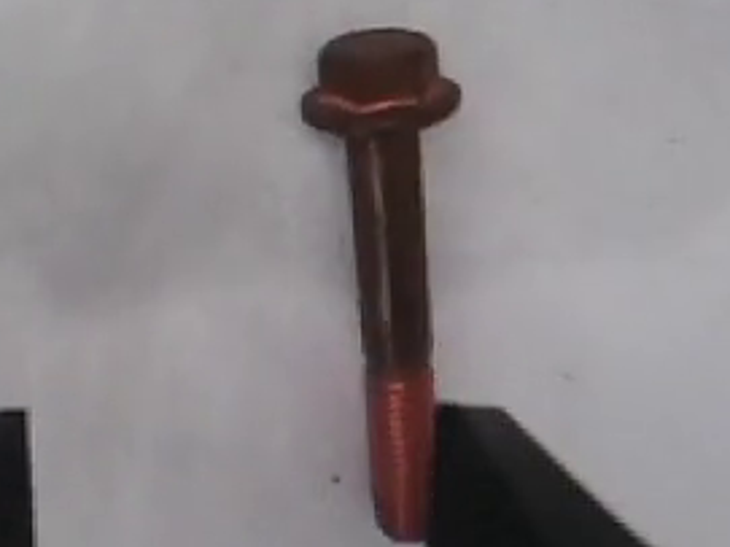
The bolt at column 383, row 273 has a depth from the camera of 17.2cm.
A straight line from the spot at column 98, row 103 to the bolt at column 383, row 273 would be 4.3cm long.
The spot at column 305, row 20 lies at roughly 17.0cm from the camera.
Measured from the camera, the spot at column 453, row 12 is 17.5cm away.
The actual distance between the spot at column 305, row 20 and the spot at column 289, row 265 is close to 3.3cm.
